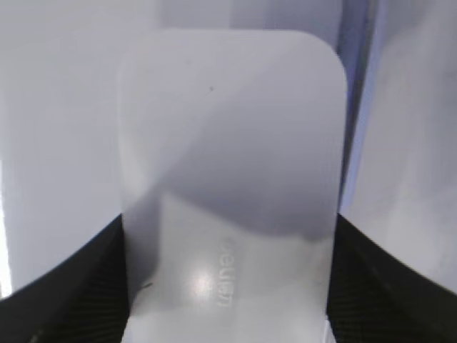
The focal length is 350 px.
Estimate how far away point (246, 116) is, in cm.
9.1
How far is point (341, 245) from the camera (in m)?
0.095
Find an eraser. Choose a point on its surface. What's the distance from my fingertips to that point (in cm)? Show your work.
Where the fingertips would meet: at (226, 231), depth ≈ 12.1 cm
Eraser: at (228, 164), depth ≈ 9.4 cm
Forward = object depth - fingertip depth = 9.4 - 12.1 = -2.7 cm
Right of the fingertips ≈ 0.1 cm
Down from the fingertips ≈ -2.4 cm
Total distance = √(forward² + right² + down²) = √((-2.7)² + 0.1² + (-2.4)²) = 3.6 cm
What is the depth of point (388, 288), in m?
0.073
